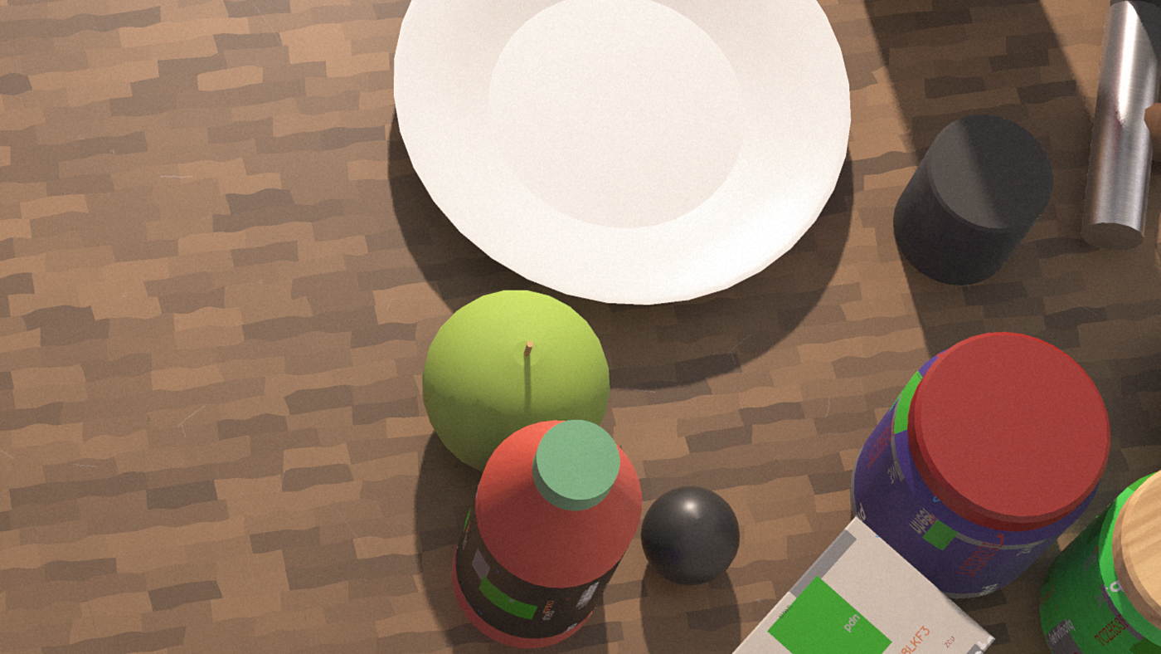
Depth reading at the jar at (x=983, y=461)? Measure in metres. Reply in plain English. Somewhere near 1.071 meters.
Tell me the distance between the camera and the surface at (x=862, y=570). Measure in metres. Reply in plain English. That's 1.077 meters.
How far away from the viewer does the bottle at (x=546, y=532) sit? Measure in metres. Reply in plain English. Approximately 1.017 meters.
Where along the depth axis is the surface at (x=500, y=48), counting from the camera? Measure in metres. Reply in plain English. 1.214 meters.
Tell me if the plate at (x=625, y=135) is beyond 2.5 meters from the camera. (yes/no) no
